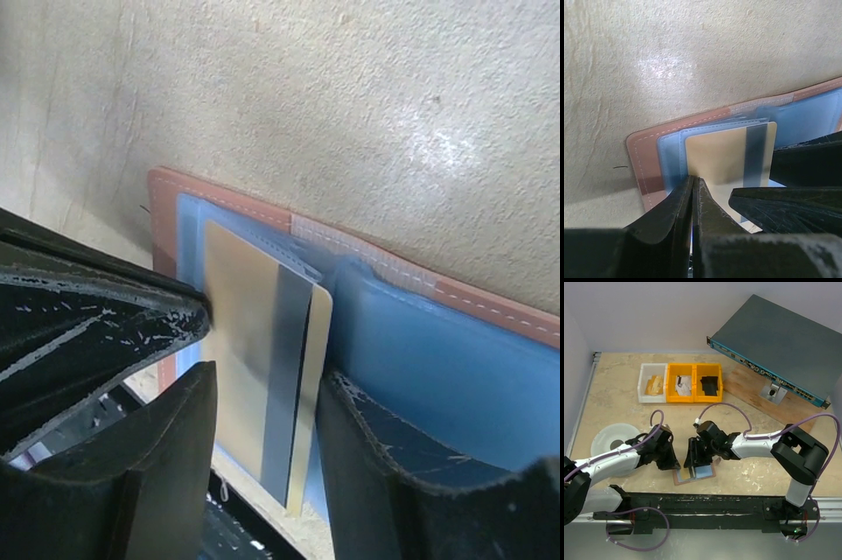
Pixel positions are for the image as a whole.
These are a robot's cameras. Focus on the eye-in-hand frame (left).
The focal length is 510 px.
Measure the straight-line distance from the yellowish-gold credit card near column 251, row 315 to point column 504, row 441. roughly 75 millimetres
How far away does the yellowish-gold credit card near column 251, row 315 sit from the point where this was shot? Approximately 151 millimetres.
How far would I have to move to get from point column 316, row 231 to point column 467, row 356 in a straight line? Approximately 48 millimetres.
